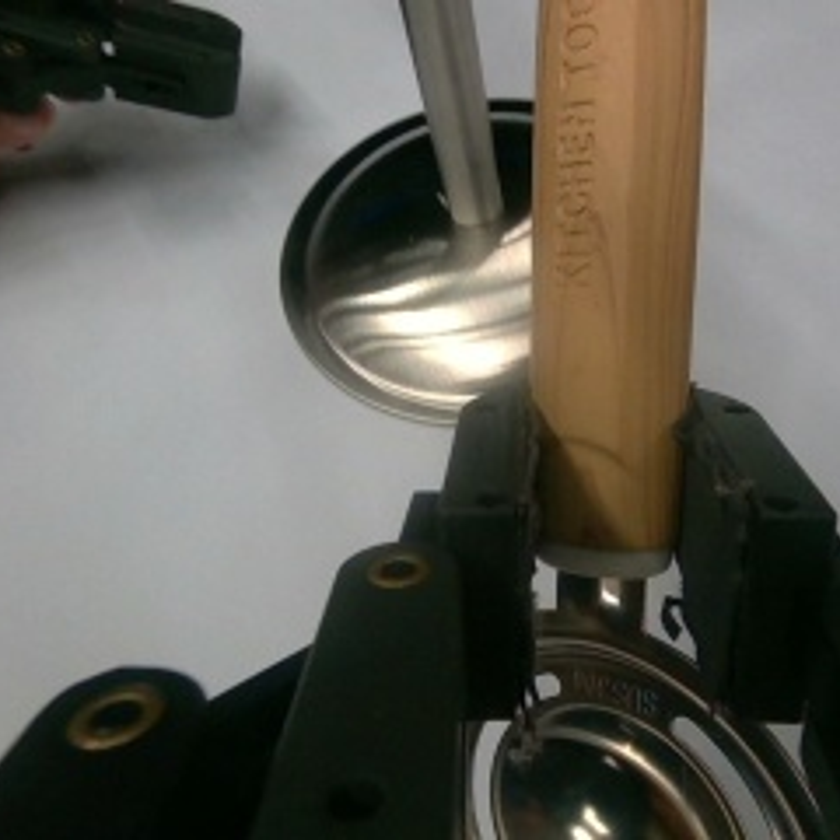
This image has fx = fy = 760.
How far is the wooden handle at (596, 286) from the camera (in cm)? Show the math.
Actual size ≈ 2.0 cm
Endpoints: (533, 284), (690, 289)
Size in the image = √((690 - 533)² + (289 - 284)²) = 157 px
Depth = focal length · actual size / size in the image = 760 · 2.0 / 157 = 9.7 cm
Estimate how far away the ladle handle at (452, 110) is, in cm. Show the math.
Actual size ≈ 1.7 cm
Endpoints: (427, 116), (486, 104)
Size in the image = √((486 - 427)² + (116 - 104)²) = 60 px
Depth = focal length · actual size / size in the image = 760 · 1.7 / 60 = 21.5 cm
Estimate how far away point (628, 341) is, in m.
0.09
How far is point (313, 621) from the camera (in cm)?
21.7
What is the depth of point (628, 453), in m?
0.09
